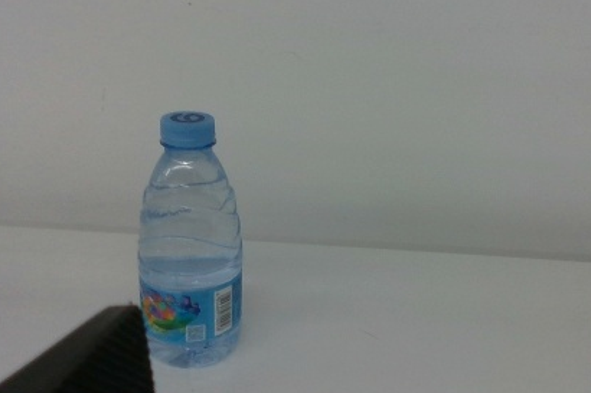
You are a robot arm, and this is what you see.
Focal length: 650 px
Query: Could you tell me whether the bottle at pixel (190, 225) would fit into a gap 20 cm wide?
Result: Yep
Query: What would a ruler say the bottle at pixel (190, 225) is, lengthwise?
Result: 16.7 cm end to end.
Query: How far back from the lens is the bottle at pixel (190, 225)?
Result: Roughly 41.8 cm.
